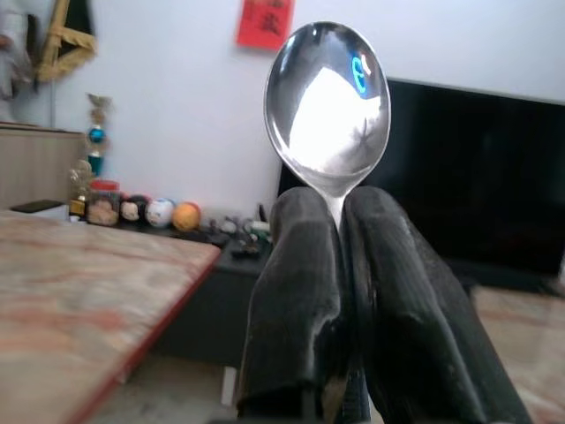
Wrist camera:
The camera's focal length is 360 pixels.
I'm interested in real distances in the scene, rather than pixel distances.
Tell me how far it is between the spot at (239, 231) and the spot at (165, 213).
274 mm
For this image, determine the depth of the spot at (165, 213).
1275 mm
The spot at (239, 231) and the spot at (97, 378): which one is nearer to the camera?
the spot at (97, 378)
What's the range from the camera to the spot at (250, 18)?
1123 mm
